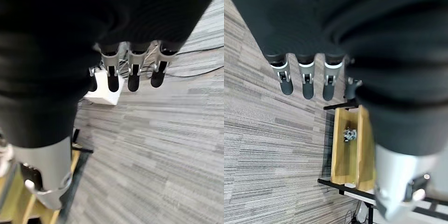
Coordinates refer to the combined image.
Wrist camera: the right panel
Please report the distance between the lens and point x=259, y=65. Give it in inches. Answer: roughly 27.0 inches
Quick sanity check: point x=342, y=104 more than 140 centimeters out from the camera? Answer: no
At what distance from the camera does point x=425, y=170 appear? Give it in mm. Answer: roughly 72 millimeters
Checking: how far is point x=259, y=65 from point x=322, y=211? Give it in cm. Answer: roughly 121.6 centimeters
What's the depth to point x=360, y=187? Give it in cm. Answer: roughly 93.1 centimeters
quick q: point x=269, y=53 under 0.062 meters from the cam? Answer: no
